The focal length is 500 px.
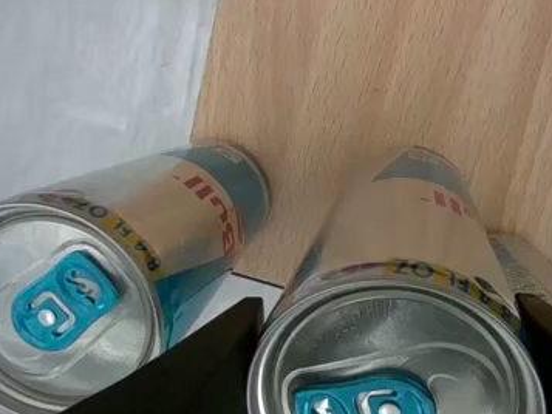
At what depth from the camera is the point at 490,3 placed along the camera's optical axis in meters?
0.207

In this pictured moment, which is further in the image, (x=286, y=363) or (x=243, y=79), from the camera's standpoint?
(x=243, y=79)

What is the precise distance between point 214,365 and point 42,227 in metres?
0.059

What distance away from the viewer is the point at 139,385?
0.220 feet

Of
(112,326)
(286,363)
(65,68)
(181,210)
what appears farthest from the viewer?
(65,68)

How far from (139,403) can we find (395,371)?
1.79 inches

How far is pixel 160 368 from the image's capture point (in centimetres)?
7.2

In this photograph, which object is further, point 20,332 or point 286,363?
point 20,332

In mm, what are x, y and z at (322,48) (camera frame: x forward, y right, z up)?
(220, 21, 69)

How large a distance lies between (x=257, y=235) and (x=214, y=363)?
0.162 m

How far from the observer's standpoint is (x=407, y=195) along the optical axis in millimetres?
141

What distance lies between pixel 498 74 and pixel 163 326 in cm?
17.9

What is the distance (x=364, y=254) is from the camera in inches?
3.76

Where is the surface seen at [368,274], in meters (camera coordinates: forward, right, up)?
(0.087, 0.016, -0.012)

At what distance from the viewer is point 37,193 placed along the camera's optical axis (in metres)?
0.115

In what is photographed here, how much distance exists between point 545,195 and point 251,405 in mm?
188

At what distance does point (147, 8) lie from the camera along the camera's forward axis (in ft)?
0.899

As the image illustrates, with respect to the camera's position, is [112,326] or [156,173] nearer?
[112,326]

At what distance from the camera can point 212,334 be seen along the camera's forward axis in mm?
85

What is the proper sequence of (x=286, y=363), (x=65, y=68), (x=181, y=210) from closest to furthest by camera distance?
1. (x=286, y=363)
2. (x=181, y=210)
3. (x=65, y=68)

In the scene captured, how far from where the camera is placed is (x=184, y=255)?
0.412ft

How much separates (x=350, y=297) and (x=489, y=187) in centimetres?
16.5

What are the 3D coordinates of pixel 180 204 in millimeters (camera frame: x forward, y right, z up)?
(138, -25, 0)
